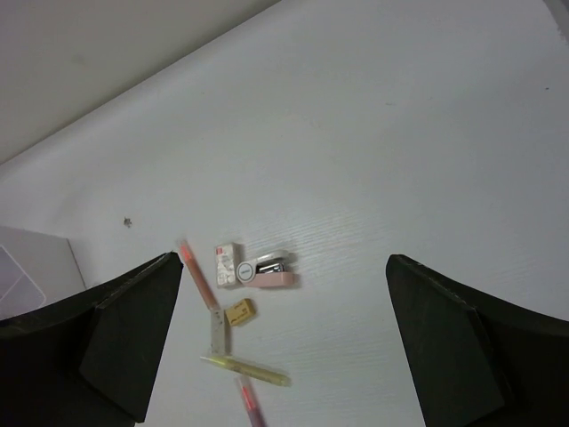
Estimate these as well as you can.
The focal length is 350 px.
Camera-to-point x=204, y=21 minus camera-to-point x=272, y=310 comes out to 12.9 cm.
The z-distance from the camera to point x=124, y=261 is 55.0 cm.
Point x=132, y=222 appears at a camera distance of 56.1 cm.
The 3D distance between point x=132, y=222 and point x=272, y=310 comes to 28.7 cm.
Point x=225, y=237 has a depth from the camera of 47.4 cm.
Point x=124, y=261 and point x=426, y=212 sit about 44.6 cm from each other.
